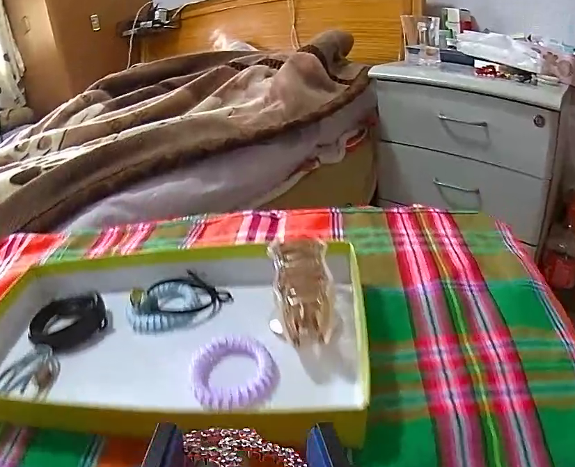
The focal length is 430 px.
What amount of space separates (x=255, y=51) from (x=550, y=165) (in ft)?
3.378

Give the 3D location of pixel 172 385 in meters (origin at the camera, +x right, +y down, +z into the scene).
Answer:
(-0.069, 0.090, 0.239)

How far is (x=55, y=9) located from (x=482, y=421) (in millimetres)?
2216

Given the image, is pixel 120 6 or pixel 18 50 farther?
pixel 18 50

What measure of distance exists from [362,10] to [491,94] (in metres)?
0.655

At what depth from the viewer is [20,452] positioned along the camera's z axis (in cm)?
19.6

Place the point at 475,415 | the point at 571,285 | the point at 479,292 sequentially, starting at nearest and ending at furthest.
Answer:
the point at 475,415 → the point at 479,292 → the point at 571,285

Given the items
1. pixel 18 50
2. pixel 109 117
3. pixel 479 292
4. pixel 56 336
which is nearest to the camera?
pixel 56 336

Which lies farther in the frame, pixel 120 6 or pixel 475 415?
pixel 120 6

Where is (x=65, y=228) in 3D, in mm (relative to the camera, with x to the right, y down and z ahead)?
(-319, -19, 568)

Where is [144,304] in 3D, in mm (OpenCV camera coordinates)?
(-102, 49, 292)

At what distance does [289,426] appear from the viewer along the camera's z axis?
0.607ft

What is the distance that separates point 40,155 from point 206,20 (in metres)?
1.009

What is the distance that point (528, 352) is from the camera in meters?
0.235

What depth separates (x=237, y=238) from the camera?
38.2cm

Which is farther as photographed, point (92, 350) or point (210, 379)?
point (92, 350)

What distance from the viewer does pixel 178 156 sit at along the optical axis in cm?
66.4

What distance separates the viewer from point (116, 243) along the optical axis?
0.417 m

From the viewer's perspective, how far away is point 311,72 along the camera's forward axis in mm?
909

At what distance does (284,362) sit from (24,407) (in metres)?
0.160

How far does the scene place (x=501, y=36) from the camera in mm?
861

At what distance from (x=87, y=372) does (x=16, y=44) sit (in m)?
2.649

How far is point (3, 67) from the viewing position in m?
2.067
